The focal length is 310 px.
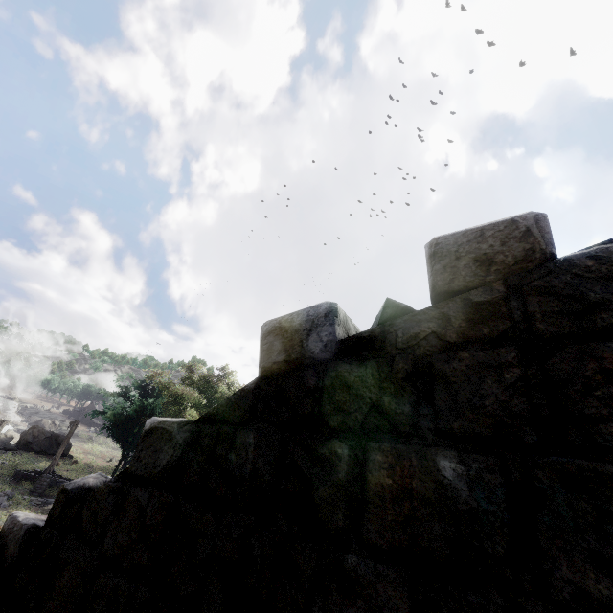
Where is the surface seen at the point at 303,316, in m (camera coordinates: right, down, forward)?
(-0.02, 0.07, 2.26)

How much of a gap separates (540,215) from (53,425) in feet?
319

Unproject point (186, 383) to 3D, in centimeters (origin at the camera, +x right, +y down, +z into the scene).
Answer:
(-1121, 719, 2859)

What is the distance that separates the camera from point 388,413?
161cm

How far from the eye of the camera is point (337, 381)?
188 centimetres

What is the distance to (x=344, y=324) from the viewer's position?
2.21m

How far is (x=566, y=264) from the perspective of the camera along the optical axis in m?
1.50

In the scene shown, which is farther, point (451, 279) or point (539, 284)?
point (451, 279)

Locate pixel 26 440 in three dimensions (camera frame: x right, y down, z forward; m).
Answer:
(-33.19, 15.83, 36.31)

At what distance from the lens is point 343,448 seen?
165 cm

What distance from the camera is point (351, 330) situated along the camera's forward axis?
2297mm

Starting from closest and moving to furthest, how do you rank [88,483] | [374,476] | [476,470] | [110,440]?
[476,470] → [374,476] → [88,483] → [110,440]

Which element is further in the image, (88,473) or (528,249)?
(88,473)

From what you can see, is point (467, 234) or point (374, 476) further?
point (467, 234)

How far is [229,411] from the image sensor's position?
2254 millimetres

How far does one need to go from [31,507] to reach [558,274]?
87.9 ft

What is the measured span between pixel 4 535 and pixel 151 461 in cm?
197

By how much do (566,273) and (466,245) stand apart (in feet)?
1.61

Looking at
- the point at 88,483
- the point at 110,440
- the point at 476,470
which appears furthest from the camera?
the point at 110,440

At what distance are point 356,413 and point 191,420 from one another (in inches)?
55.3

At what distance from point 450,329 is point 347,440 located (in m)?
0.82

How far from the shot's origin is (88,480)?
3.00 meters

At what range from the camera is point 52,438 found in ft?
125
